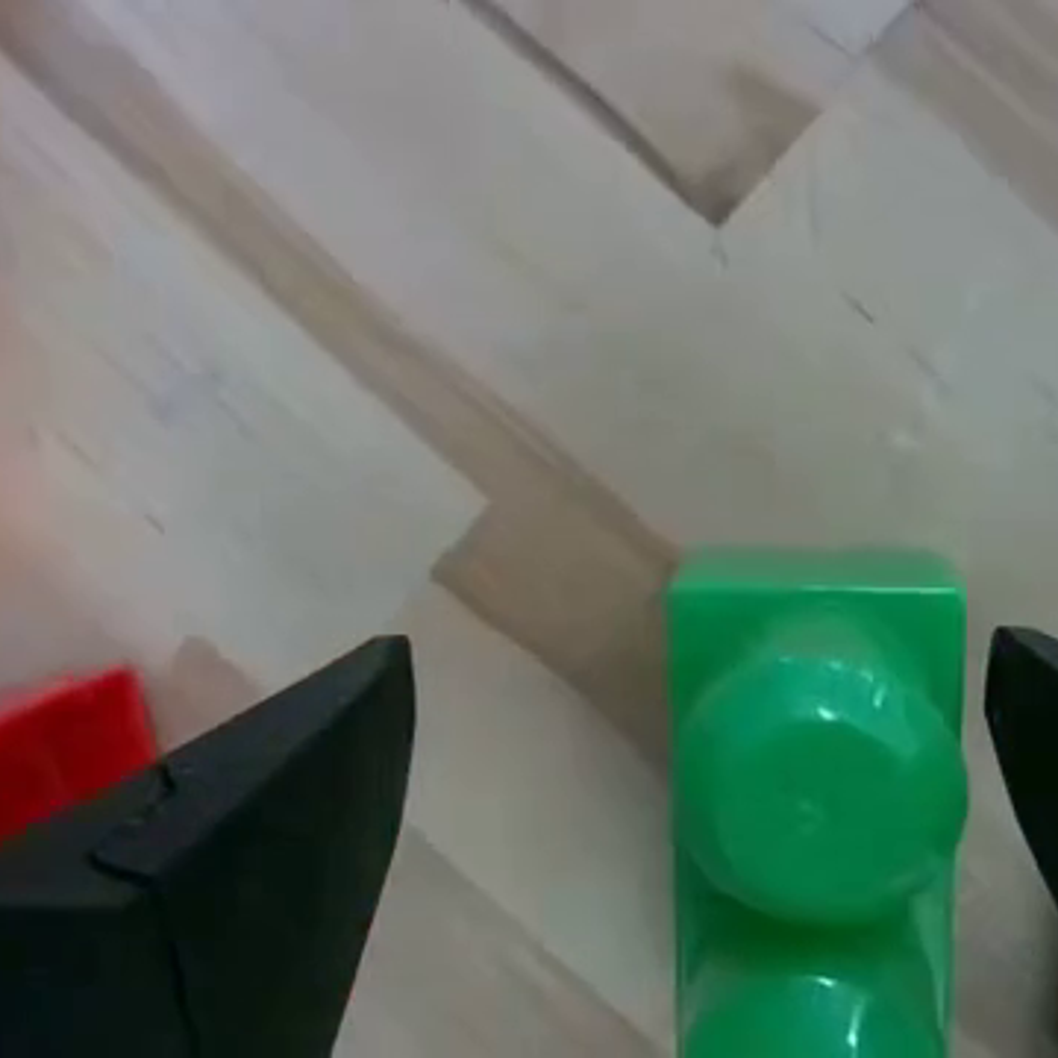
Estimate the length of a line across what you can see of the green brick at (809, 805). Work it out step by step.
Actual size: about 2.7 cm
Opposite edges: (674, 807), (968, 803)
Apparent size = sqrt((968 - 674)^2 + (807 - 803)^2) = 294 px
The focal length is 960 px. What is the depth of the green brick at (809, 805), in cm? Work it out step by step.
Distance = focal length * actual size / apparent size = 960 * 2.7 / 294 = 8.8 cm
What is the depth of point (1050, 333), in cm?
11.0
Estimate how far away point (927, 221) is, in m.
0.110
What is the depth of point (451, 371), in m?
0.123
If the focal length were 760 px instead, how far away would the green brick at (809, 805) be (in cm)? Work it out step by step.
Distance = focal length * actual size / apparent size = 760 * 2.7 / 294 = 7.0 cm
